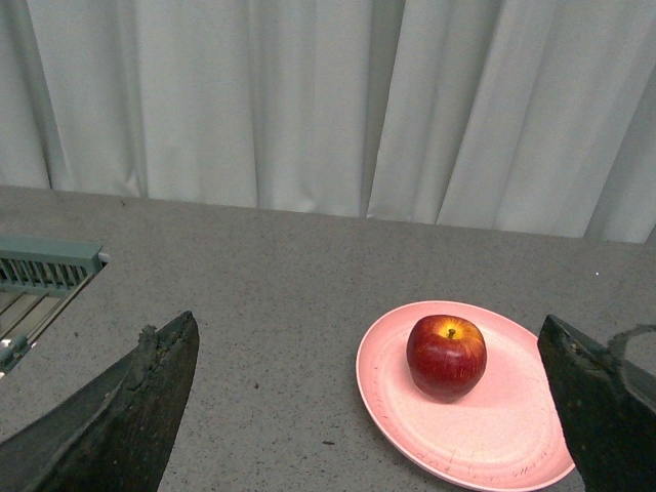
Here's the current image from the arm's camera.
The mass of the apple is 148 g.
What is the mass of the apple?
The mass of the apple is 148 g.
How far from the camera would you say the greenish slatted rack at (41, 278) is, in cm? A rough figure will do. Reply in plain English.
Maybe 61 cm.
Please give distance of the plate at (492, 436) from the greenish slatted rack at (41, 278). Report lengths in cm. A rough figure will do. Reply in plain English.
~64 cm
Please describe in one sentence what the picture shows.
A red apple rests on a pink plate on a speckled grey table, with a greenish slatted rack at the left and a pale curtain in the background.
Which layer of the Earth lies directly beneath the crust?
The mantle
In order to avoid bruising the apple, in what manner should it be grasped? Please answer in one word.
Gently
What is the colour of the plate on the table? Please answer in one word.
Pink
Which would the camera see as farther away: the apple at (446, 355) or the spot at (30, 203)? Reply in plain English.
The spot at (30, 203) lies farther out.
